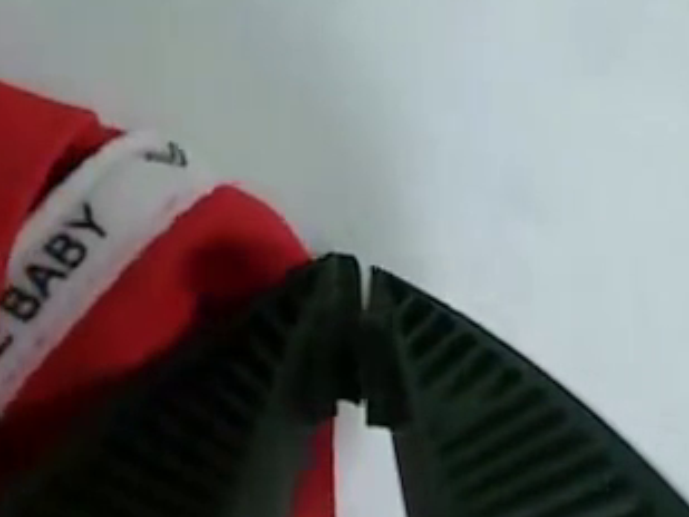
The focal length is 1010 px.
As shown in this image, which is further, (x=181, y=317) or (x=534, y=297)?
(x=534, y=297)

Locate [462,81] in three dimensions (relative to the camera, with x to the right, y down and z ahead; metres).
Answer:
(0.016, -0.024, 0.134)

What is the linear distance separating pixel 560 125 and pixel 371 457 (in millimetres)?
52

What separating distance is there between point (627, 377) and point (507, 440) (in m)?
0.055

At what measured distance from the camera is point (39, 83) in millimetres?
120

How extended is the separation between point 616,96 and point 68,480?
89 mm

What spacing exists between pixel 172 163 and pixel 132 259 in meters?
0.012

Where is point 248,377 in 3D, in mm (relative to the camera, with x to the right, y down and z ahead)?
(-10, 12, 107)

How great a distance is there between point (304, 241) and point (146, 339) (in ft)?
0.086

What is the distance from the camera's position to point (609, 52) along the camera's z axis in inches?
5.49

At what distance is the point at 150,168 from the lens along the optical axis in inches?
4.41

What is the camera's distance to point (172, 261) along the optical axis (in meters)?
0.114

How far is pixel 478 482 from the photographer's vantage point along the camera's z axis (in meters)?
0.094

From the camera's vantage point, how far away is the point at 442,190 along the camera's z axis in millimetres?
136

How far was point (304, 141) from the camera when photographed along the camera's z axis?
12.9cm

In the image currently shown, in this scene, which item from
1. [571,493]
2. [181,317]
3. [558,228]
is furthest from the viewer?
[558,228]

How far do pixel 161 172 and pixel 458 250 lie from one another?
44 mm

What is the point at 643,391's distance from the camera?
0.148 metres

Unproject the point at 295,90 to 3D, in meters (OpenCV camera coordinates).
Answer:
(-0.006, -0.021, 0.128)

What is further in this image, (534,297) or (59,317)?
(534,297)

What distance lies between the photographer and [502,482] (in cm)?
9.4

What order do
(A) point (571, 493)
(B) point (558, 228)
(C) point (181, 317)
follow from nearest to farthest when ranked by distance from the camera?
(A) point (571, 493) → (C) point (181, 317) → (B) point (558, 228)

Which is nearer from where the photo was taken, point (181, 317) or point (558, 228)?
point (181, 317)
